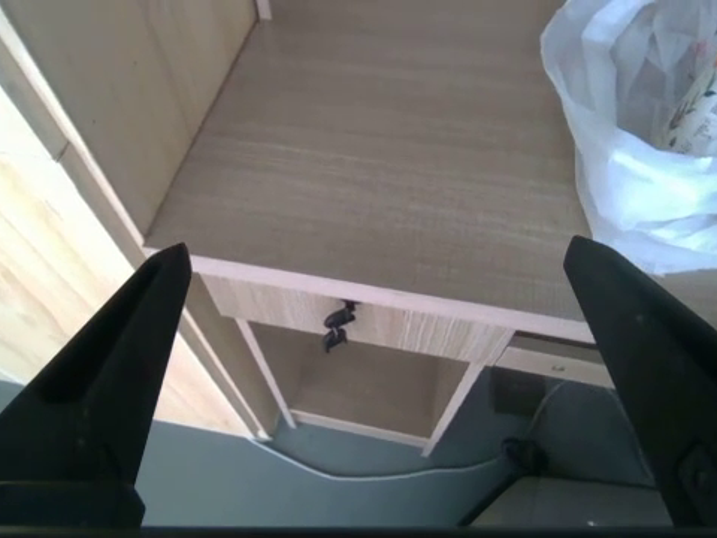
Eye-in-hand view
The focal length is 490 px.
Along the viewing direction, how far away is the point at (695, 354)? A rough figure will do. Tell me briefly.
Close to 88 mm.
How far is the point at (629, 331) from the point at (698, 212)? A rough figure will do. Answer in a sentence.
It comes to 295 mm.
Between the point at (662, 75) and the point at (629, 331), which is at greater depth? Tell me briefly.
The point at (662, 75), I'd say.
